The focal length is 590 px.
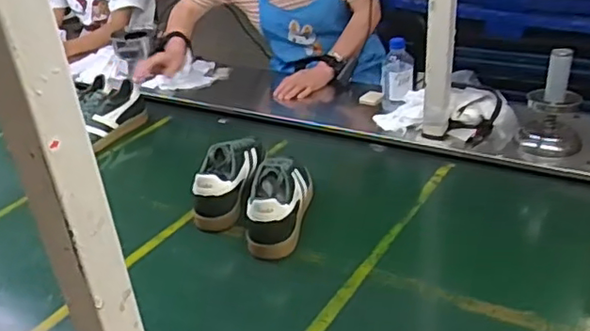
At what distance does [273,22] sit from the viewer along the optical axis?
5.545 feet

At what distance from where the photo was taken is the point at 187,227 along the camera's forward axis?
1.106 m

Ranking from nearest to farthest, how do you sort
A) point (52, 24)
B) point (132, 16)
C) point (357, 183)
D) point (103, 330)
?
point (52, 24) → point (103, 330) → point (357, 183) → point (132, 16)

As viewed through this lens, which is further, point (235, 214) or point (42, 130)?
point (235, 214)

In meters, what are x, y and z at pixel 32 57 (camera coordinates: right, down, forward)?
(-0.168, -0.069, 0.376)

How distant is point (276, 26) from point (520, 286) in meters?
0.941

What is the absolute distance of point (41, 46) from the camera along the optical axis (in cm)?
38.2

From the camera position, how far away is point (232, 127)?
1544mm

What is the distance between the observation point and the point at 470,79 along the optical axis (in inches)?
65.68

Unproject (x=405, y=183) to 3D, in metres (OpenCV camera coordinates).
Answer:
(0.257, 0.044, 1.404)

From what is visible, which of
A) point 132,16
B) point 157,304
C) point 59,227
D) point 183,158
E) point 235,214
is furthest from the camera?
point 132,16

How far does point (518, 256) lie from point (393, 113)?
424 mm

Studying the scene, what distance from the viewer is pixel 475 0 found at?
95.13 inches

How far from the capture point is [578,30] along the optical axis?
218.8 cm

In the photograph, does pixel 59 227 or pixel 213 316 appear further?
pixel 213 316

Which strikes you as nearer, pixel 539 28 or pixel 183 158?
pixel 183 158

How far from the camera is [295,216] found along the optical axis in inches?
40.75

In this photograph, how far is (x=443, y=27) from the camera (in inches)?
46.37

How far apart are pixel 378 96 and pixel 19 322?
985 mm

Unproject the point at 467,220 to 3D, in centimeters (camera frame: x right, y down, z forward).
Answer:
(41.9, 13.5, 146.1)

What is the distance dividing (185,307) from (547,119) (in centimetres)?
80.7

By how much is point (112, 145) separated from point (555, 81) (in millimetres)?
1021

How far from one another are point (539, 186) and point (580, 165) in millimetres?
128
